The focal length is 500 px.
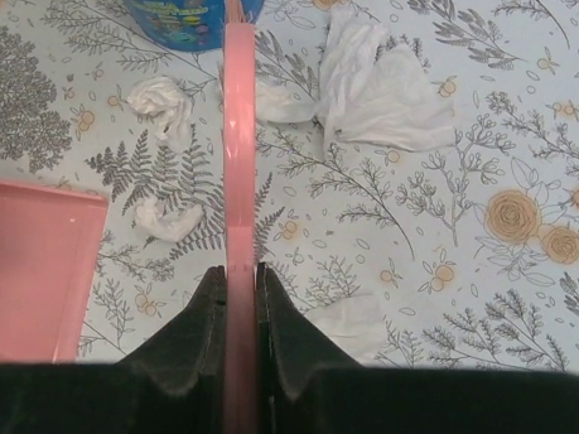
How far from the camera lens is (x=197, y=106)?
382mm

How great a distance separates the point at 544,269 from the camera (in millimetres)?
373

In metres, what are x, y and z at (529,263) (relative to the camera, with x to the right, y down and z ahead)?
(0.174, 0.033, 0.374)

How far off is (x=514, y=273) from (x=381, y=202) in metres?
0.11

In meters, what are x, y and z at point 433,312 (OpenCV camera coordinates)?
(0.104, 0.069, 0.368)

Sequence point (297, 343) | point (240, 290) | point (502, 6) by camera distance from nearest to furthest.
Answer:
point (297, 343), point (240, 290), point (502, 6)

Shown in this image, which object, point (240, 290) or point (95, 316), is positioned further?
point (95, 316)

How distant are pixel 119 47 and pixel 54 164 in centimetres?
10.7

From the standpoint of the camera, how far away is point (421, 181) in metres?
0.38

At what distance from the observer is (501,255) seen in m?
0.37

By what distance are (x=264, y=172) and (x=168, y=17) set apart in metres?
0.13

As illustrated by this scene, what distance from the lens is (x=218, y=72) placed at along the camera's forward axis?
38.2 cm

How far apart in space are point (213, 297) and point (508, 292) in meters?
0.32

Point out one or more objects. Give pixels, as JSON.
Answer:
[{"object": "pink brush", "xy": [240, 159]}]

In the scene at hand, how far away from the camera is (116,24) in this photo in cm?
38.8

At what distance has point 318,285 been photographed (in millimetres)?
369

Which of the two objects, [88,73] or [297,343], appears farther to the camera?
[88,73]

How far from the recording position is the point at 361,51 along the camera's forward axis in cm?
36.2
